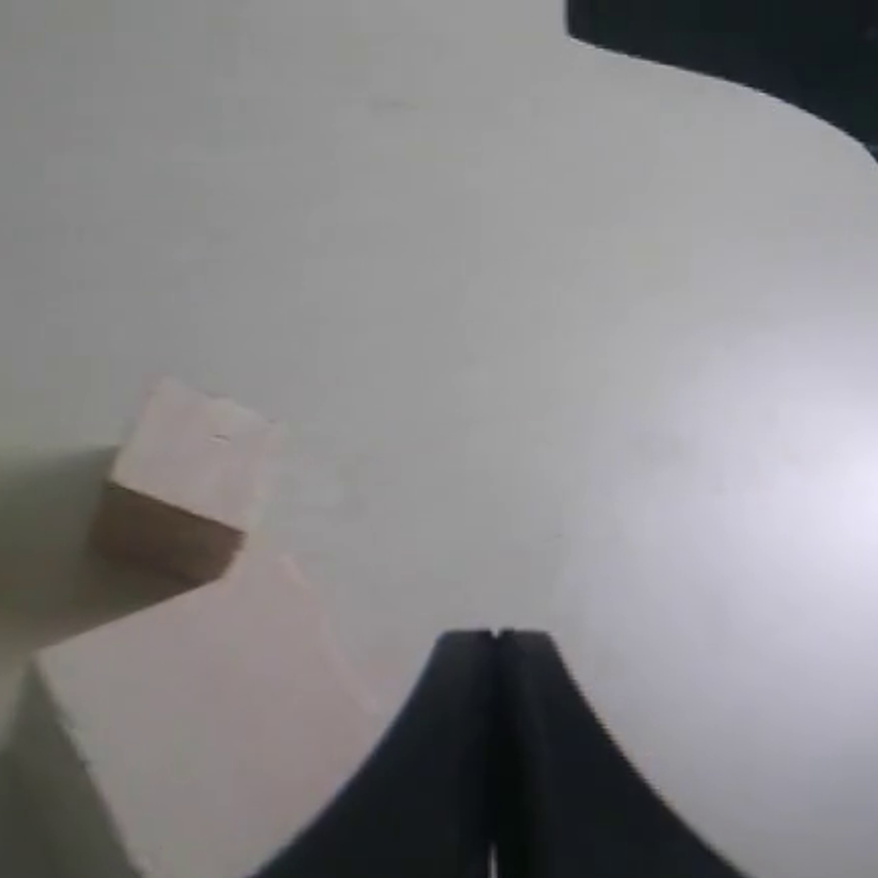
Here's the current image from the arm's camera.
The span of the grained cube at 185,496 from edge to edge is 5.1 cm.
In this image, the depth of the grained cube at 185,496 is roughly 34.1 cm.
